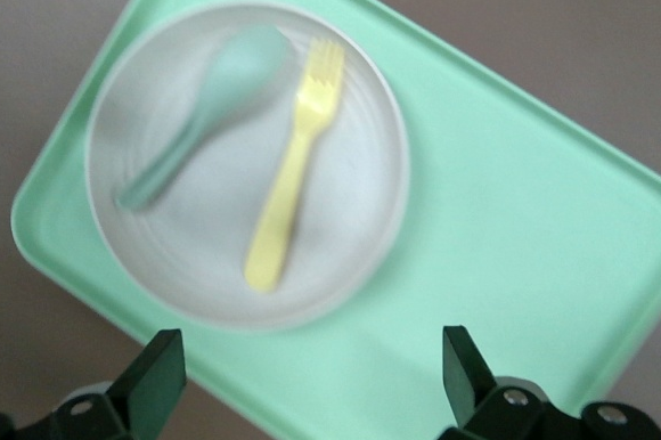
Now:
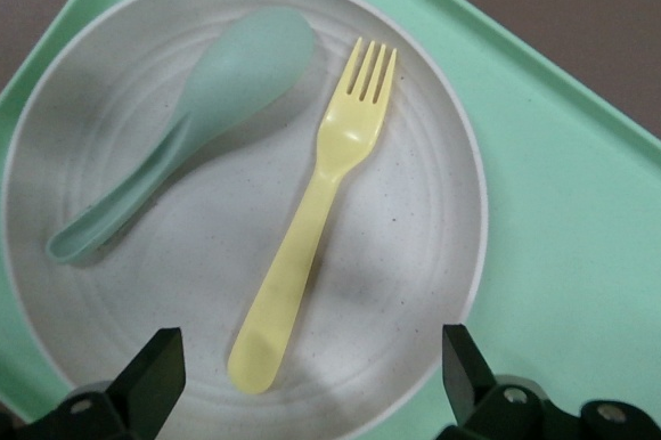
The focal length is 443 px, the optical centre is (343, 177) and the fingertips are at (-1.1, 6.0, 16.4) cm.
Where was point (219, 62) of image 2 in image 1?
[222, 65]
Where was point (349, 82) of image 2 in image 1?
[311, 72]
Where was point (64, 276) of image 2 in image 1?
[128, 220]
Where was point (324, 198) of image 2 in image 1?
[301, 154]
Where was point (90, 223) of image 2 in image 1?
[143, 183]
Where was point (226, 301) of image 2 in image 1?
[238, 230]
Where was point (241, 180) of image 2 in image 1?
[243, 144]
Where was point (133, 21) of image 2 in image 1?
[162, 41]
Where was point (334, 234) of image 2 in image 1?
[309, 177]
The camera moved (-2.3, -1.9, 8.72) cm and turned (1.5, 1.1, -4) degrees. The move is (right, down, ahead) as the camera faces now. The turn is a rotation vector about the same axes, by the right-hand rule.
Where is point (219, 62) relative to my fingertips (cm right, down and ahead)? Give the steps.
Match in image 1: (222, 65)
Lens distortion: small
With the camera's turn undone = (222, 65) rotated by (-1.5, -1.1, 4) degrees = (221, 68)
Parallax in y = 68 - 62 = 6 px, too small to triangulate
Depth by eye ≈ 17.8 cm
Right of the camera = (x - centre x) × depth / focal length = (219 - 343) × 17.8 / 443 = -5.0 cm
Down from the camera = (y - centre y) × depth / focal length = (62 - 177) × 17.8 / 443 = -4.6 cm
Offset = (right, down, depth) - fingertips = (-5.0, -4.6, 17.8) - (-1.1, 6.0, 16.4) = (-3.9, -10.6, 1.4) cm
Between the fingers? no
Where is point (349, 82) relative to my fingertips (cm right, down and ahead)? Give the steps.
Match in image 1: (311, 72)
Lens distortion: small
With the camera's turn undone = (311, 72) rotated by (-1.5, -1.1, 4) degrees = (310, 82)
Parallax in x = 310 - 349 = -39 px
Pixels from centre = 310 - 343 = -33 px
Depth = (focal length × move right - pixels from centre × move ahead) / parallax = (443 × (-2.3) - (-33) × 8.72) / (-39) = (-1018.9 - (-287.76)) / (-39) = -731.14 / (-39) = 18.7 cm
Right of the camera = (x - centre x) × depth / focal length = (349 - 343) × 18.7 / 443 = 0.3 cm
Down from the camera = (y - centre y) × depth / focal length = (82 - 177) × 18.7 / 443 = -4.0 cm
Offset = (right, down, depth) - fingertips = (0.3, -4.0, 18.7) - (-1.1, 6.0, 16.4) = (1.4, -10.0, 2.3) cm
Between the fingers? no
